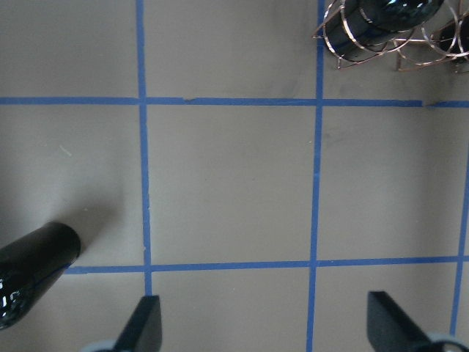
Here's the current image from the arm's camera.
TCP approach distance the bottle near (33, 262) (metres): 0.197
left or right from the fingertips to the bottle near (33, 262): left
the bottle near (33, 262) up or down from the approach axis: down
